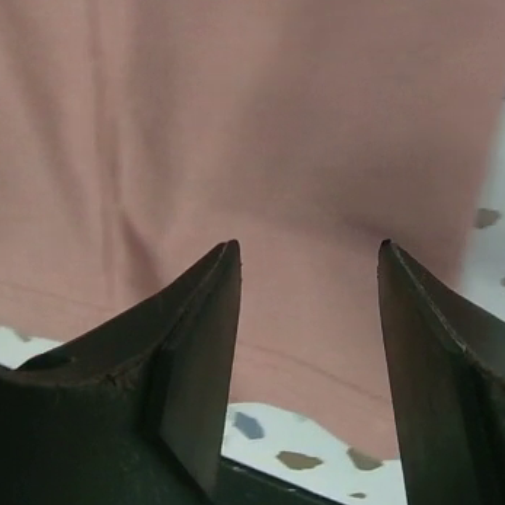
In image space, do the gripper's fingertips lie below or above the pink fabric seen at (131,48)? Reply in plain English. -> In the camera image, the gripper's fingertips are below the pink fabric seen at (131,48).
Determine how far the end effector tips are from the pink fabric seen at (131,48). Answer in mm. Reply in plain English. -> My estimate: 87mm.
